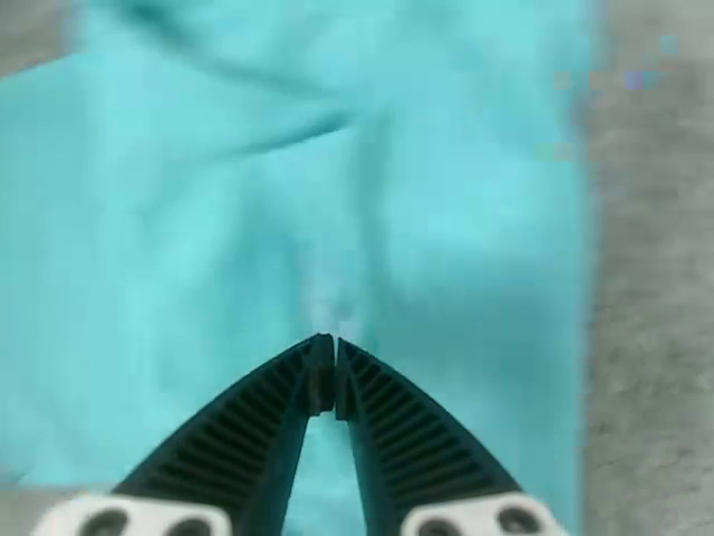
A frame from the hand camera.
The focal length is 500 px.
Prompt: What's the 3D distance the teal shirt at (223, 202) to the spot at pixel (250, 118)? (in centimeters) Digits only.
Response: 2.5

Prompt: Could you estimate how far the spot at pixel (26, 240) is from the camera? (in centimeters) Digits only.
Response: 14.6

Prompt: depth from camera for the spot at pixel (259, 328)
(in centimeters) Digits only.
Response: 16.1

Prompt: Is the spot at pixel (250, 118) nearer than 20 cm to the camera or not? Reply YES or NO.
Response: YES.

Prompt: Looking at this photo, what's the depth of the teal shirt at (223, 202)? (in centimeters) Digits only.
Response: 14.7

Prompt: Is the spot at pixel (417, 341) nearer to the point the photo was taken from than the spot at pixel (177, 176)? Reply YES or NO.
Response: NO.

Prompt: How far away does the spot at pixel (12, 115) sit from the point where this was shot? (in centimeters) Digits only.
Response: 13.5

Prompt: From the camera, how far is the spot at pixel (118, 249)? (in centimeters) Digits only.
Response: 14.9

